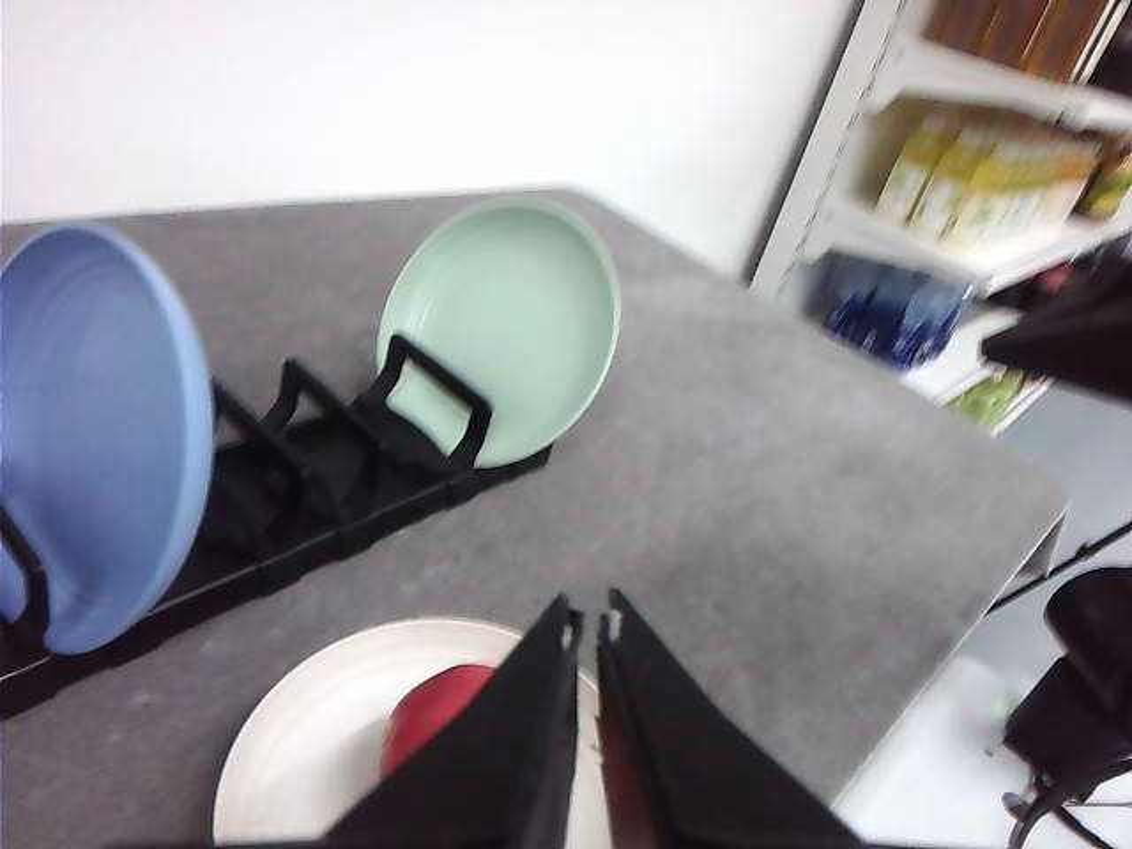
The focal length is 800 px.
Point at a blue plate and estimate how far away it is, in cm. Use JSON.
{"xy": [103, 370], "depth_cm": 41.1}
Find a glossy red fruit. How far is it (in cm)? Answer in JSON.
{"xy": [434, 703], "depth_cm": 33.7}
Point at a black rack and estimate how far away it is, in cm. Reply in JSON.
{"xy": [305, 494], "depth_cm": 45.8}
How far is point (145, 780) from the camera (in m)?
0.367
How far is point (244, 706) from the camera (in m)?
0.409
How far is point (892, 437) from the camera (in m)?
0.846
